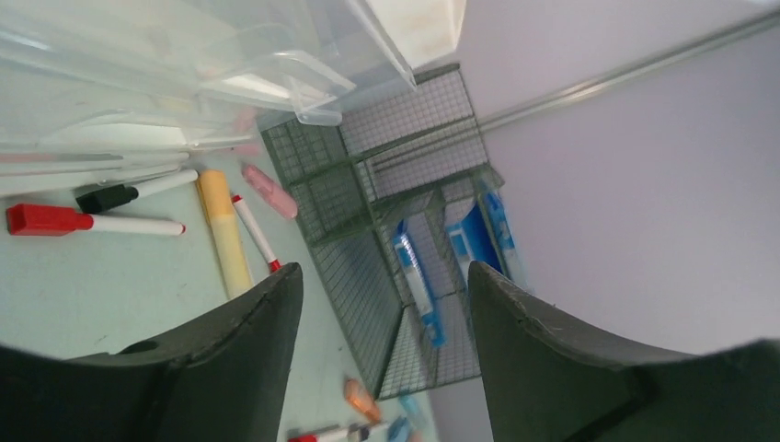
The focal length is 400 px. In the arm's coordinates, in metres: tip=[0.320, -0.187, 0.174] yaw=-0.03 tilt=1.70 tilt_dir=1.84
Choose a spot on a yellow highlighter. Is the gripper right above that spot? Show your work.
Yellow highlighter: at (212, 183)
Where the gripper would land: (56, 381)
Gap right in the image: about -0.013 m, after correcting for the viewing angle (in raw pixels, the point is right of the landing spot)
Gap up in the image: about 0.170 m
Image right, in the arm's axes = (cos(yaw), sin(yaw)) = (cos(-0.03), sin(-0.03)) = (1.000, -0.030)
Image up, in the arm's axes = (-sin(yaw), cos(yaw)) = (0.030, 1.000)
Move = gap right * image right + gap up * image up = -0.013 * (1.000, -0.030) + 0.170 * (0.030, 1.000) = (-0.008, 0.170) m
Goal = tip + move = (0.320, -0.187) + (-0.008, 0.170) = (0.312, -0.017) m
Distance to move = sqrt((-0.008)^2 + 0.170^2) = 0.170 m
Lined up (within 0.02 m)? 0.170 >= 0.02, so no
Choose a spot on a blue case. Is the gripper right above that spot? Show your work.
Blue case: at (402, 239)
Where the gripper would land: (56, 381)
Gap right in the image: about 0.174 m
Gap up in the image: about 0.289 m
Image right, in the arm's axes = (cos(yaw), sin(yaw)) = (cos(-0.03), sin(-0.03)) = (1.000, -0.030)
Image up, in the arm's axes = (-sin(yaw), cos(yaw)) = (0.030, 1.000)
Move = gap right * image right + gap up * image up = 0.174 * (1.000, -0.030) + 0.289 * (0.030, 1.000) = (0.183, 0.284) m
Goal = tip + move = (0.320, -0.187) + (0.183, 0.284) = (0.503, 0.097) m
Distance to move = sqrt(0.183^2 + 0.284^2) = 0.338 m
Lined up (within 0.02 m)? 0.338 >= 0.02, so no
